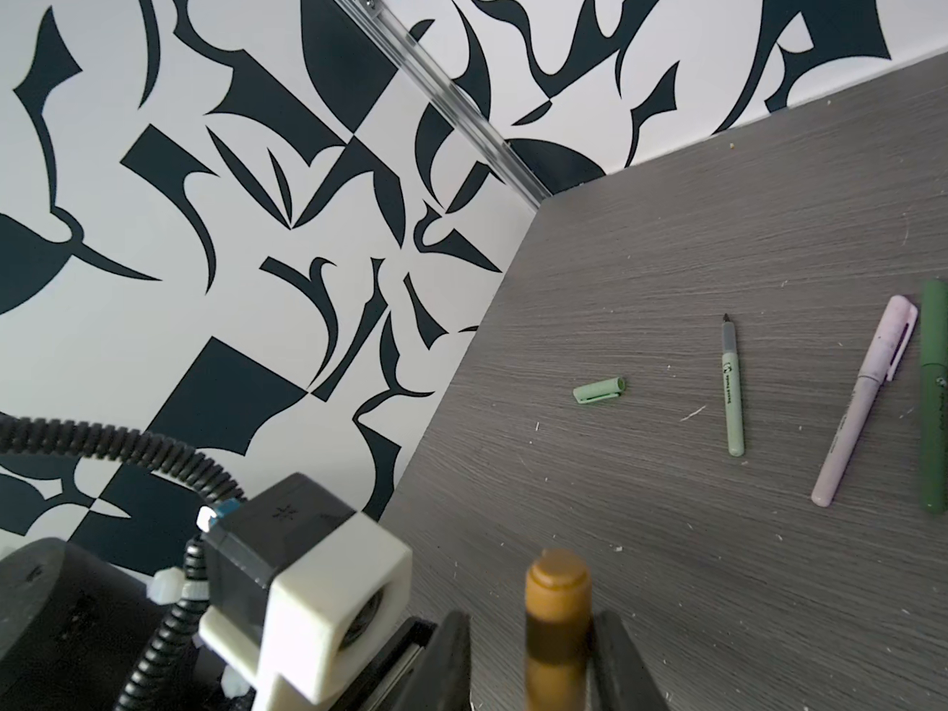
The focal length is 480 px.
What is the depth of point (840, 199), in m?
0.400
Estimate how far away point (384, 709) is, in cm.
16.7
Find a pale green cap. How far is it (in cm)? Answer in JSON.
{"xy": [600, 391], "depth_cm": 47.6}
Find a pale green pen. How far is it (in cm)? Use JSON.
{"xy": [733, 391], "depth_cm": 36.7}
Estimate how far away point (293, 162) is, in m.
0.666
